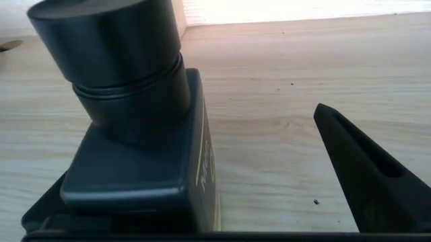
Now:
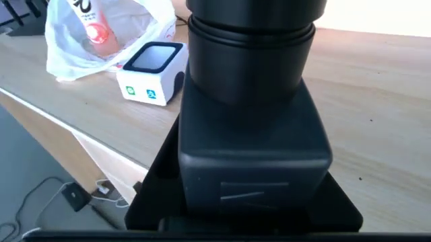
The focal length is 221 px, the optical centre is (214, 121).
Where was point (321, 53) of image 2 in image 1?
[208, 65]
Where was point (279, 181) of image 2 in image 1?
on the gripper
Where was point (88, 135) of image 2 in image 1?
out of view
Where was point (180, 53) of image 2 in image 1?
out of view
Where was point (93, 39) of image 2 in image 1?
out of view
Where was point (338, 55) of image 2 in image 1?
[233, 63]
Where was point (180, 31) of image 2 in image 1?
out of view
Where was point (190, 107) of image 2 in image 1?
on the gripper
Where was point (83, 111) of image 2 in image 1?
out of view
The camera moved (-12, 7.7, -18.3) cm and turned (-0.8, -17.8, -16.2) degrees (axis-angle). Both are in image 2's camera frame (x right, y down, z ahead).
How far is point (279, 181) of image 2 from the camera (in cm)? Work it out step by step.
In image 1: it moves with the camera, so can't triangulate
Depth by eye ~ 5.9 cm
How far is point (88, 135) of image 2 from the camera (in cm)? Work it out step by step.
In image 1: out of view, so can't triangulate
Depth by eye ~ 37.6 cm
